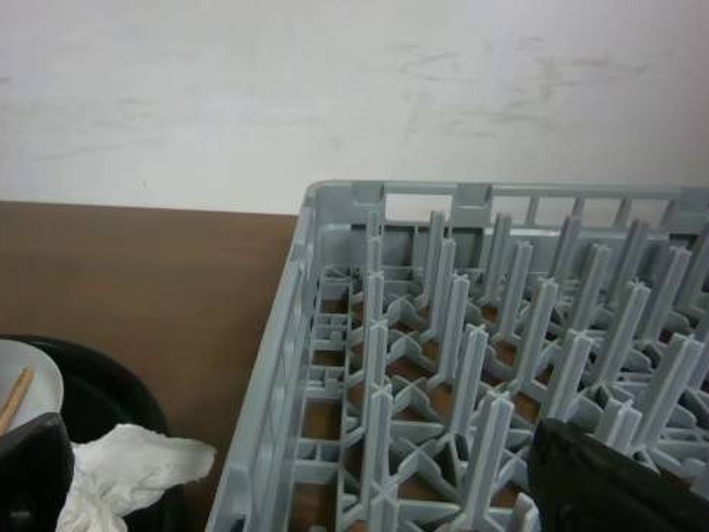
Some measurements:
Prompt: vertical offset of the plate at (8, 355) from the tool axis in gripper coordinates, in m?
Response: The gripper should go 0.141m down.

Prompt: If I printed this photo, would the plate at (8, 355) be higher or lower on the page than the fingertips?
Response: In the photo, the plate at (8, 355) appears higher than the fingertips.

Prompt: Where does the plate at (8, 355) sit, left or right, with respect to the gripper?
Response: Hmm, left.

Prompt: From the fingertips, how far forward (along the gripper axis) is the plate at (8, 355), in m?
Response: The plate at (8, 355): 0.225m.

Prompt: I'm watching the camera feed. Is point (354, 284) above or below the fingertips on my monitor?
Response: In the picture, point (354, 284) is above the fingertips.

